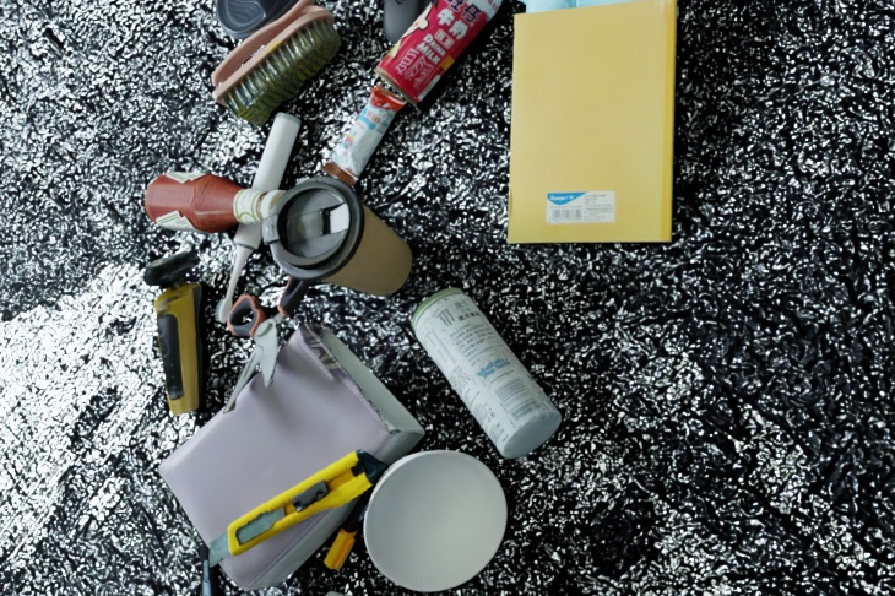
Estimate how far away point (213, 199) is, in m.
1.085
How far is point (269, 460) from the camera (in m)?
0.941
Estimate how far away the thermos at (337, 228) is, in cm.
99.9
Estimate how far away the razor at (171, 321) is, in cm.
112.6
